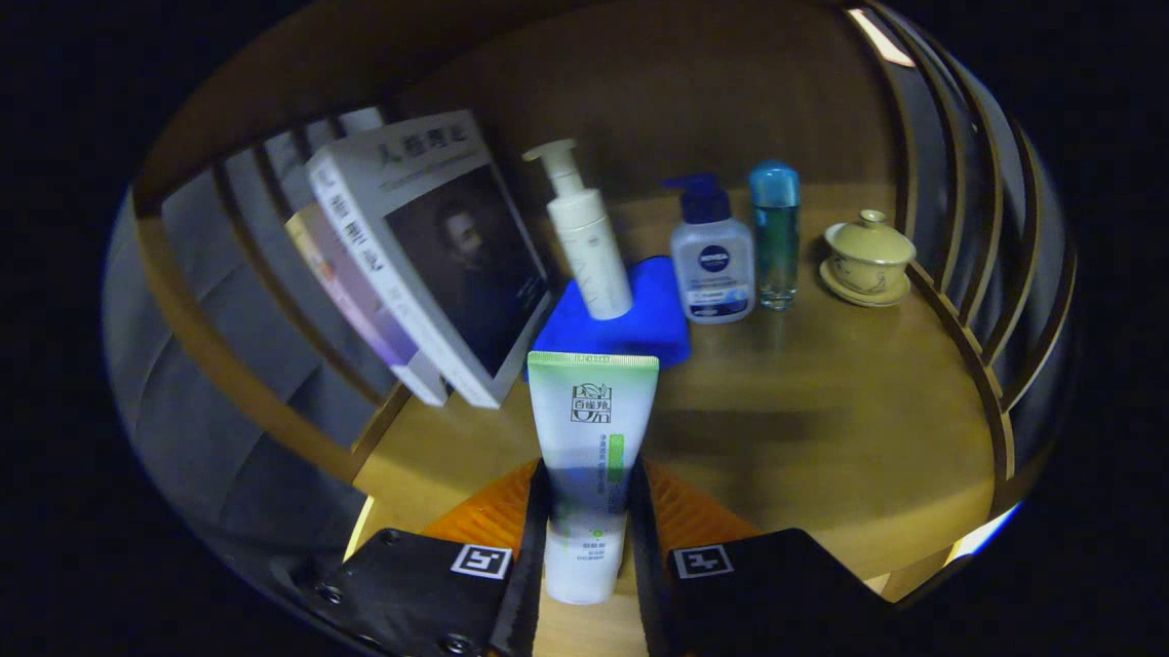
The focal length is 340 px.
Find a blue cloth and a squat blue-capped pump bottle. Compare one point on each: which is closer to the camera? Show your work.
Blue cloth: pixel (650, 321), depth ≈ 26.6 cm
Squat blue-capped pump bottle: pixel (713, 260), depth ≈ 22.5 cm
Comparison: 22.5 < 26.6
Answer: squat blue-capped pump bottle
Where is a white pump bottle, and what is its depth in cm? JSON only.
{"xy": [586, 234], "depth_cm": 24.5}
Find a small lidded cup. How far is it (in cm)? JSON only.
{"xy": [867, 255], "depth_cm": 19.2}
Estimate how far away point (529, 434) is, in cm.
23.8
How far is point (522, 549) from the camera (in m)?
0.071
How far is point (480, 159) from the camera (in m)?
0.252
